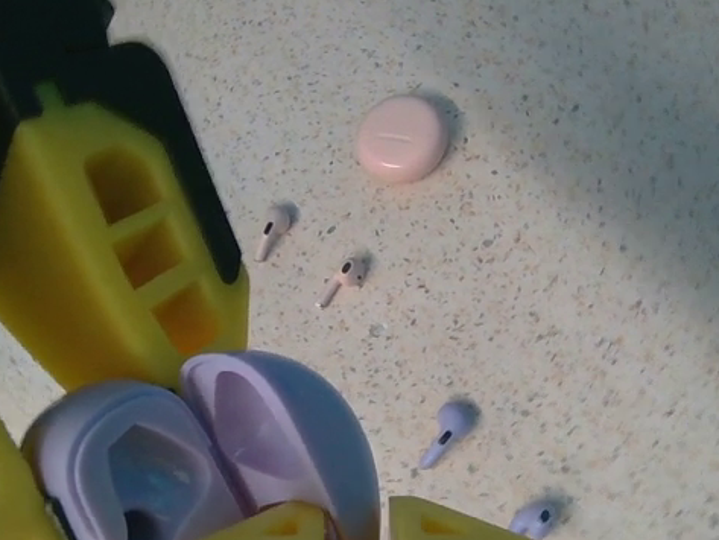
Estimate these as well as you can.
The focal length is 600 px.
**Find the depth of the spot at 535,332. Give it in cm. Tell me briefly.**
Relative to the camera, the spot at 535,332 sits at a depth of 28.0cm.

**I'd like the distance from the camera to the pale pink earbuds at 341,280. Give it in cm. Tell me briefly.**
Looking through the camera, the pale pink earbuds at 341,280 is about 31.0cm away.

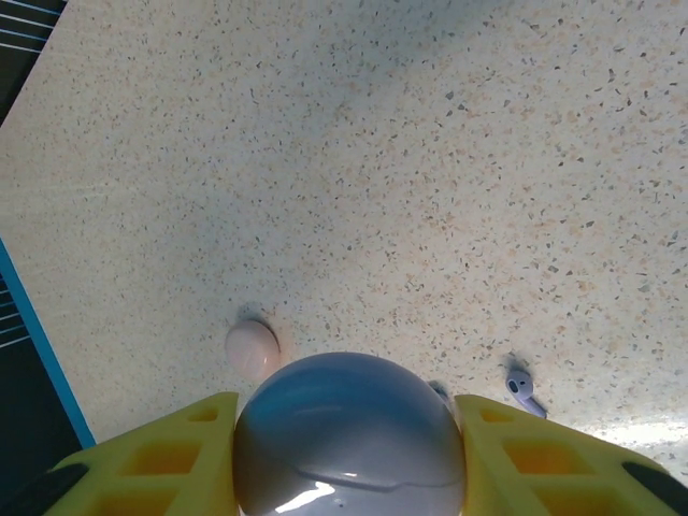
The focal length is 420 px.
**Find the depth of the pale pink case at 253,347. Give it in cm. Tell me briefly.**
Relative to the camera, the pale pink case at 253,347 sits at a depth of 32.3cm.

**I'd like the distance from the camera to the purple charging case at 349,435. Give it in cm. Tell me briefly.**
Looking through the camera, the purple charging case at 349,435 is about 7.6cm away.

